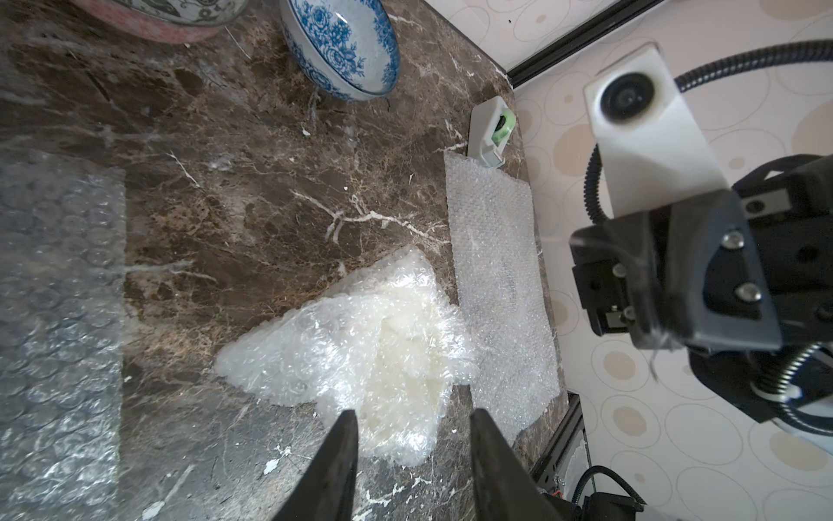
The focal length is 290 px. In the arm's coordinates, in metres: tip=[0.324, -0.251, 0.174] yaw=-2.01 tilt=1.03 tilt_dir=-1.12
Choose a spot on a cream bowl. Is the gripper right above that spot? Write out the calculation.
Cream bowl: pixel (402, 348)
Where the gripper would land: (292, 395)
Error right in the picture: about 0.092 m
Error up in the picture: about 0.021 m
Picture right, in the arm's axes = (cos(yaw), sin(yaw)) = (cos(-2.01), sin(-2.01)) = (-0.425, -0.905)
Picture up, in the arm's axes = (-sin(yaw), cos(yaw)) = (0.905, -0.425)
Move = error right * picture right + error up * picture up = 0.092 * (-0.425, -0.905) + 0.021 * (0.905, -0.425) = (-0.020, -0.092) m
New position = tip + move = (0.324, -0.251) + (-0.020, -0.092) = (0.304, -0.343) m
Distance to move = sqrt((-0.020)^2 + (-0.092)^2) = 0.094 m
Lined up (within 0.02 m)? 0.094 >= 0.02, so no
